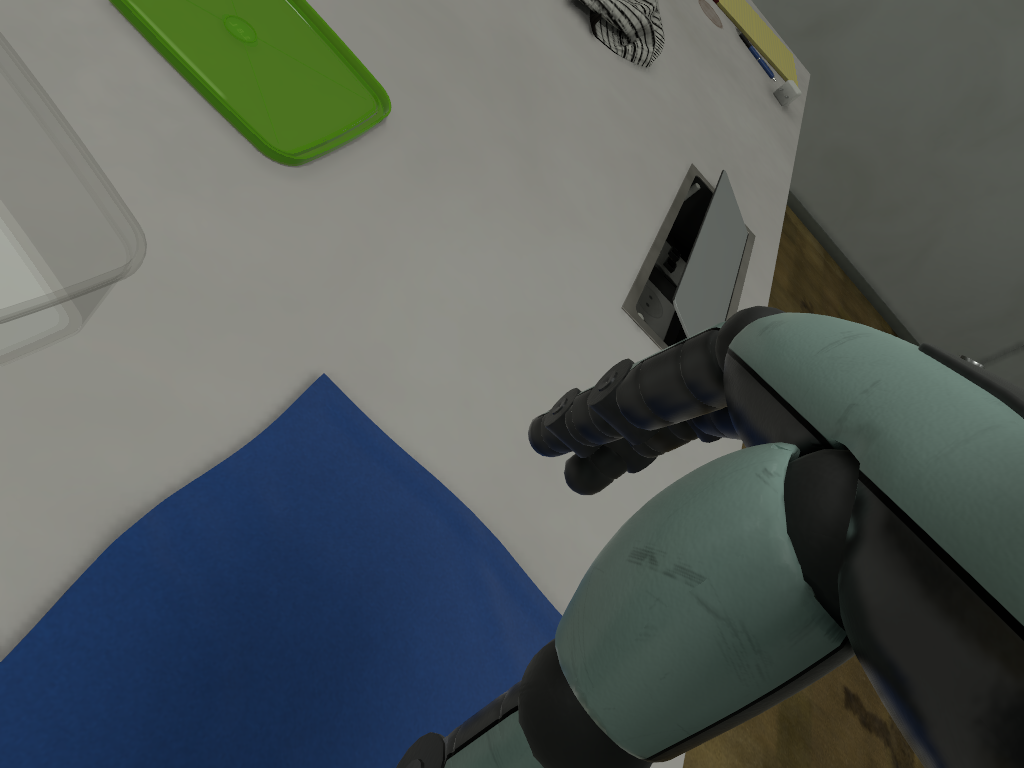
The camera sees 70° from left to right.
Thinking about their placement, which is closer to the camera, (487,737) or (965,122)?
(487,737)

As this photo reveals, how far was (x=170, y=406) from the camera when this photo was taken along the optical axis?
37.9 cm

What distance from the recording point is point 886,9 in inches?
124.54

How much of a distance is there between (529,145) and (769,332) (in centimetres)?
69.0

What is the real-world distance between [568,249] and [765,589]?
65.2 cm

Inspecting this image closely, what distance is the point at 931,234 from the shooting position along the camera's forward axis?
362.3cm

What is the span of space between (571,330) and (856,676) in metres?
1.963

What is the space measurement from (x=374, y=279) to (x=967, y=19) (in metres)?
3.583

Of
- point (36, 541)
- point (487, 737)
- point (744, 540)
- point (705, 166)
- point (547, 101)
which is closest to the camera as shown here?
point (744, 540)

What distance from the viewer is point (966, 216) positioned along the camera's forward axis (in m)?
3.520

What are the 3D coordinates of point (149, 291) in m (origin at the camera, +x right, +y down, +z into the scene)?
(-0.200, -0.051, 0.402)

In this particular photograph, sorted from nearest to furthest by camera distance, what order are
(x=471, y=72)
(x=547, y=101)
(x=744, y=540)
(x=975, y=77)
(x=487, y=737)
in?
(x=744, y=540) → (x=487, y=737) → (x=471, y=72) → (x=547, y=101) → (x=975, y=77)

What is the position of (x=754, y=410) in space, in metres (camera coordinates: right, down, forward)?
(0.032, 0.003, 0.095)

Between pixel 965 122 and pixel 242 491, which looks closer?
pixel 242 491

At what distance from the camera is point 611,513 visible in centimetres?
56.6

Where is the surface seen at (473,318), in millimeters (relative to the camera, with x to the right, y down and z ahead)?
(-30, -51, 568)

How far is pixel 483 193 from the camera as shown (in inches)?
25.84

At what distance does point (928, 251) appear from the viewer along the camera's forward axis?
3674 mm

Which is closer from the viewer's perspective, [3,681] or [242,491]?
[3,681]

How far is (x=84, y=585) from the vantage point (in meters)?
0.313

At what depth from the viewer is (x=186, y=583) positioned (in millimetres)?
340

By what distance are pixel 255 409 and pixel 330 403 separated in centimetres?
4.5

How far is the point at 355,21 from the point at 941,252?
3792 mm
